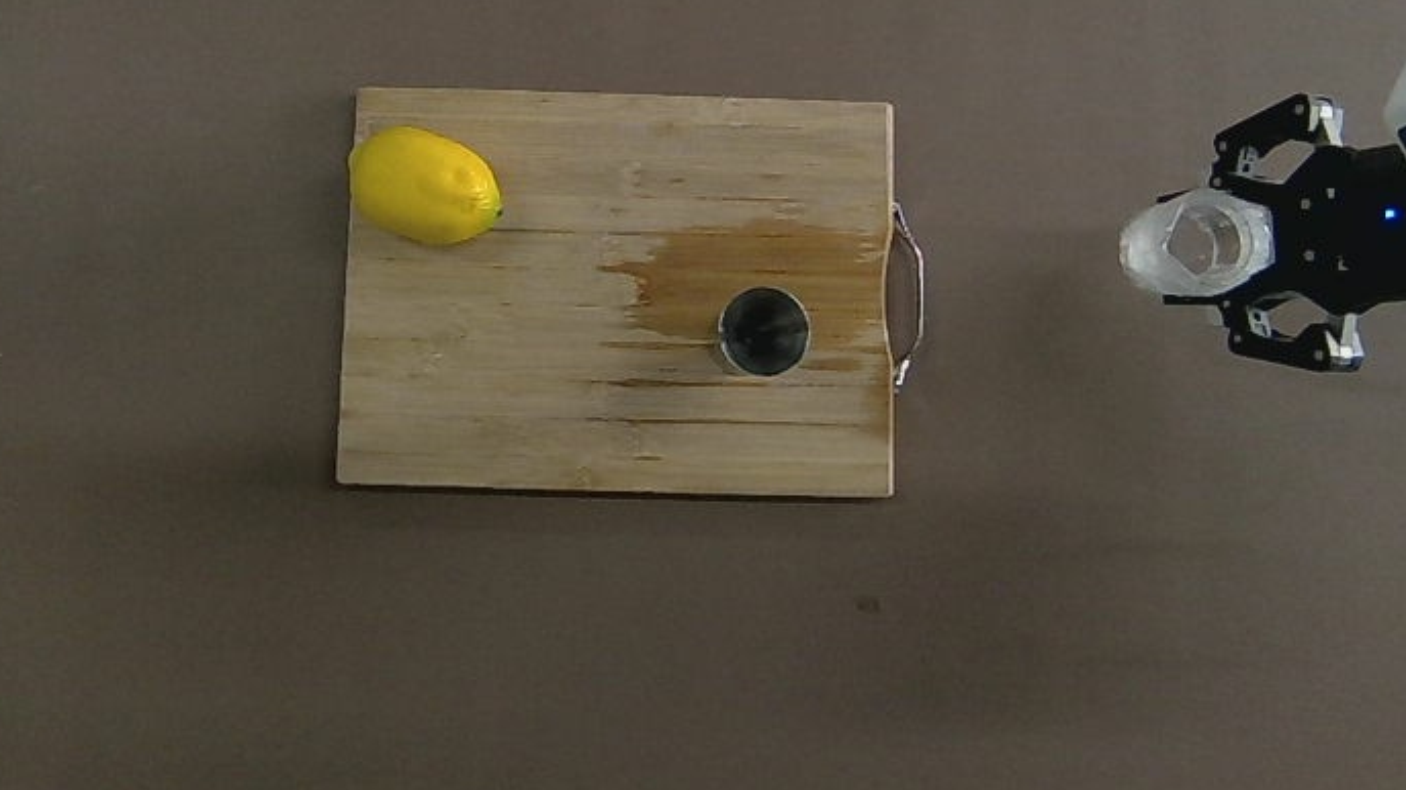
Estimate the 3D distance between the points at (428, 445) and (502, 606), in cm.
10.8
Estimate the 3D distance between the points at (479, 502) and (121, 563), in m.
0.22
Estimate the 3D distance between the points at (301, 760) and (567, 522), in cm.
20.8
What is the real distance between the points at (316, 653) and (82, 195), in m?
0.32
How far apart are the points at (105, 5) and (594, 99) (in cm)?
31.9
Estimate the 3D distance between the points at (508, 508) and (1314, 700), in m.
0.50
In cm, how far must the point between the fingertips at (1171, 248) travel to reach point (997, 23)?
18.9
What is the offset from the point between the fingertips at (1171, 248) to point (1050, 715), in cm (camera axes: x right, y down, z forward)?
-5.3, 28.3, 5.1
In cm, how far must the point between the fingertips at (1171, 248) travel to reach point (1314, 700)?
30.0
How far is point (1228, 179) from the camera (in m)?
0.75
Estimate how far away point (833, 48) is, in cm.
89.6
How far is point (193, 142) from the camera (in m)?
0.89
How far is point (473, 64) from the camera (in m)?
0.89
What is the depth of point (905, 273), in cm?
87.0
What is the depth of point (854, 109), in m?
0.88
